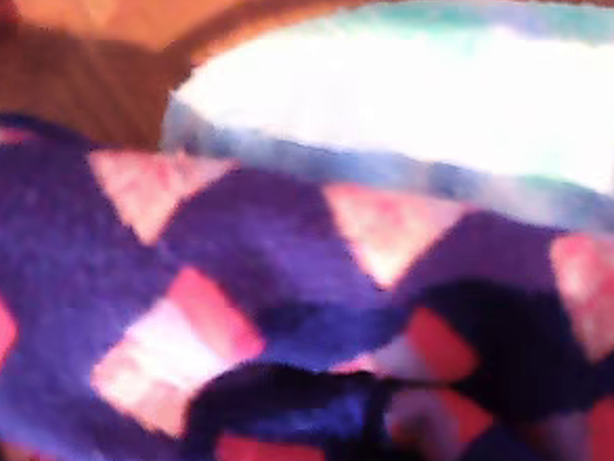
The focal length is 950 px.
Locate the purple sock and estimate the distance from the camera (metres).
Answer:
(210, 338), 0.111 metres

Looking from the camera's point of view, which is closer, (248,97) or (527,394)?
(527,394)

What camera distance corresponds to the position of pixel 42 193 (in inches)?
4.58

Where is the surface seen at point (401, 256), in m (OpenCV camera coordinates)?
(0.011, 0.003, 0.108)

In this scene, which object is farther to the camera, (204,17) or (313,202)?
(204,17)

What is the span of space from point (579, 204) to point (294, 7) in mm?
59

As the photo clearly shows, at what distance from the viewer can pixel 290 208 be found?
112mm

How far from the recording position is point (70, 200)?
0.12 metres

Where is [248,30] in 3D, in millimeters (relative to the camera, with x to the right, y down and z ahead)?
(-9, -33, 159)

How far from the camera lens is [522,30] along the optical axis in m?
0.12

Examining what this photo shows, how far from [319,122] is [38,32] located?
0.07 meters

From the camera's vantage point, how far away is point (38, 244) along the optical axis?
11.3cm

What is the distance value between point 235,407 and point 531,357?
37mm

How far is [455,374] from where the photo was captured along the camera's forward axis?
112mm

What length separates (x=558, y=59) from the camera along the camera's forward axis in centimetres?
12.2

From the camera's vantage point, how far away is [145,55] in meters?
0.17

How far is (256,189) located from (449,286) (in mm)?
26

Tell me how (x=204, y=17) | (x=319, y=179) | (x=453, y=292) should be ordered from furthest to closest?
1. (x=204, y=17)
2. (x=319, y=179)
3. (x=453, y=292)
